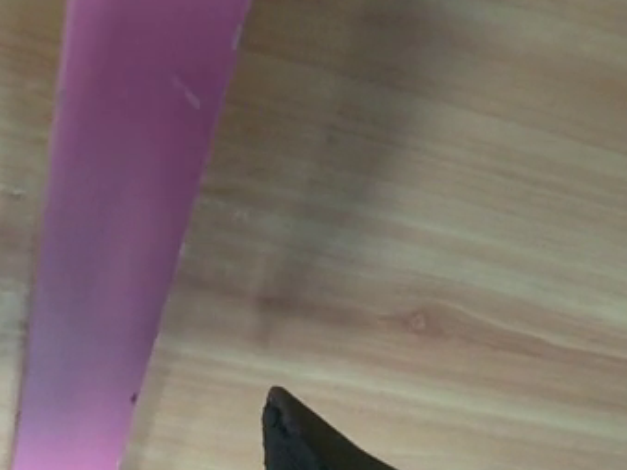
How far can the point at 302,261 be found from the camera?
0.154m

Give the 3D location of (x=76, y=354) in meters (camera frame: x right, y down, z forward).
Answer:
(-0.044, 0.022, 0.143)

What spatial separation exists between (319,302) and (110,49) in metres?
0.070

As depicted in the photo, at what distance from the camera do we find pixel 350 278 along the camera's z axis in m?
0.159

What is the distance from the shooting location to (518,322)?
0.177 m

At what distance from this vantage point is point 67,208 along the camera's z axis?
4.91 inches

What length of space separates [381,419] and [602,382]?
49 millimetres

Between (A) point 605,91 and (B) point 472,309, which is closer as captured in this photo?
(A) point 605,91

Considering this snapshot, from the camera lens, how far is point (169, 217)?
130 mm

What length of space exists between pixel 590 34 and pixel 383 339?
0.069 meters

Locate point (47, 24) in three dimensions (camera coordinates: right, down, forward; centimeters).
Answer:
(-3.9, -3.1, 11.5)

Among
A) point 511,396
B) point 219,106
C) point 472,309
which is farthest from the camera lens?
point 511,396

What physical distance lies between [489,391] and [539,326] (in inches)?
0.82

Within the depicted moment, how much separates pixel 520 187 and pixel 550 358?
0.050 m

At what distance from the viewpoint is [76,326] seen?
0.456 feet

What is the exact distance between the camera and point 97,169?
0.122 metres

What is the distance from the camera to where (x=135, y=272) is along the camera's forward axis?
0.135 meters

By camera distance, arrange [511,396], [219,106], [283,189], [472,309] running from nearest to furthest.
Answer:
[219,106]
[283,189]
[472,309]
[511,396]

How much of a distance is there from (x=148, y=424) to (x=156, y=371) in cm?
1.8

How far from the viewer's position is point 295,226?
14.8 cm

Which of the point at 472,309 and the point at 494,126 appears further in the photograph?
the point at 472,309

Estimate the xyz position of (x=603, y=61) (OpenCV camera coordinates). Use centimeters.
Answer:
(4.4, -2.7, 14.1)

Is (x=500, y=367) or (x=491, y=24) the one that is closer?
(x=491, y=24)
